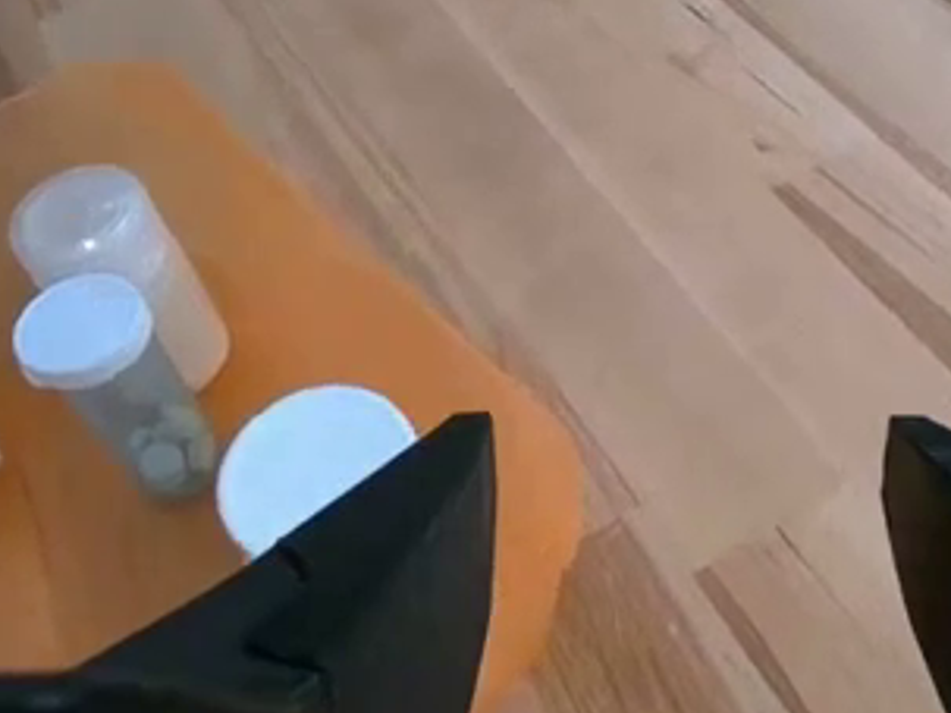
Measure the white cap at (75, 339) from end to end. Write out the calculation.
True size: about 2.7 cm
Edge pixels: (33, 382), (131, 284)
Size in the image = sqrt((131 - 33)^2 + (382 - 284)^2) = 139 px
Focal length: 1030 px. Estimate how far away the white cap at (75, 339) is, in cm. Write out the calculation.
Distance = focal length * true size / size in the image = 1030 * 2.7 / 139 = 20.0 cm
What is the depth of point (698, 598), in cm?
23.3
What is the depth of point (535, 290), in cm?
29.3
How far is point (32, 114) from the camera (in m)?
0.257
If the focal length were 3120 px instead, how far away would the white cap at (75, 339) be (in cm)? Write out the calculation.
Distance = focal length * true size / size in the image = 3120 * 2.7 / 139 = 60.6 cm
